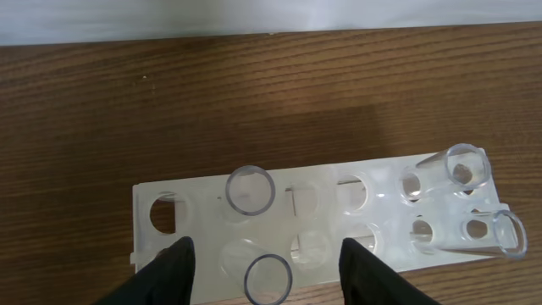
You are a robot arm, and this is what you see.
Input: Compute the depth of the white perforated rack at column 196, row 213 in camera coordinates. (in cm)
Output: 12.7 centimetres
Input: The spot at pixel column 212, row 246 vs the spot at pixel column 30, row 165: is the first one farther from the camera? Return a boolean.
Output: false
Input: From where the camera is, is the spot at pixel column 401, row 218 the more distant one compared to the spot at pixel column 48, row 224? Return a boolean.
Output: false
